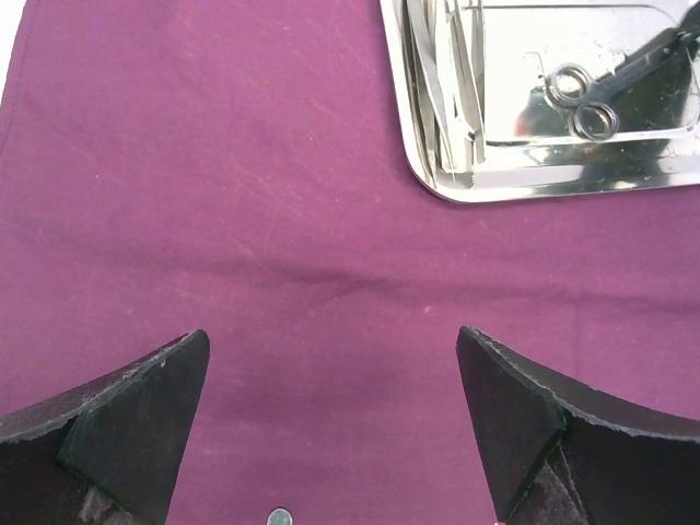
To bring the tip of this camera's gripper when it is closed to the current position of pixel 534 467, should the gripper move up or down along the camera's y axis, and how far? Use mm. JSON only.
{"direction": "down", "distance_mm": 18}

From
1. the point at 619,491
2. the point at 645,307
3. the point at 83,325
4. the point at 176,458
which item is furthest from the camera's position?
the point at 645,307

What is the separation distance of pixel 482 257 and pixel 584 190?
0.076 meters

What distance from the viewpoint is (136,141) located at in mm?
215

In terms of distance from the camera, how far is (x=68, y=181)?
0.207 m

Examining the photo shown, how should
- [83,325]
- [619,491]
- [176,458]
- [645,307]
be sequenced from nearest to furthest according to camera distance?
[619,491] → [176,458] → [83,325] → [645,307]

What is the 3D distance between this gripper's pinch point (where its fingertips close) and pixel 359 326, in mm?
68

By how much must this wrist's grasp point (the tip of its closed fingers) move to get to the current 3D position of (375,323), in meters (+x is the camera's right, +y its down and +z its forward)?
(0.018, 0.005, 0.069)

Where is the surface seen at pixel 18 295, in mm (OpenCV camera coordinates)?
(-157, 14, 195)

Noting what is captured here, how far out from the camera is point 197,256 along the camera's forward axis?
8.26 inches

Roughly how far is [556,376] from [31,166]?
24.3cm

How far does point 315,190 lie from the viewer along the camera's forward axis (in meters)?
0.224

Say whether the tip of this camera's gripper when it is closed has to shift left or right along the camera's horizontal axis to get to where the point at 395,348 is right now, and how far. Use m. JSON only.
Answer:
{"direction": "right", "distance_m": 0.028}

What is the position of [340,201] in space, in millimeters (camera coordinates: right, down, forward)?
(-9, -34, 225)

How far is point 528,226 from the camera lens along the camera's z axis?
0.782 feet

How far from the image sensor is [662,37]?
0.898 ft

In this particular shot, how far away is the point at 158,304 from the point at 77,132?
3.82 inches

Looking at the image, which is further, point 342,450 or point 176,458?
point 342,450

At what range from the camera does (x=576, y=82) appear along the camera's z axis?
10.18 inches

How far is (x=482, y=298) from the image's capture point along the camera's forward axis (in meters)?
0.227

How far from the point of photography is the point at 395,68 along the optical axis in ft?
0.793

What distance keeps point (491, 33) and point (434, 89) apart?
2.22 inches

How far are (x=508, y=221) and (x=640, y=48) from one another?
0.154m

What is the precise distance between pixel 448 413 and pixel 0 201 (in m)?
0.241

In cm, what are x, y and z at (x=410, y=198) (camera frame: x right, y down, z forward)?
(2.9, -3.7, 23.1)

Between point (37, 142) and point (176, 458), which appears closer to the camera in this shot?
point (176, 458)

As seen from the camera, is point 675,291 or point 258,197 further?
point 675,291
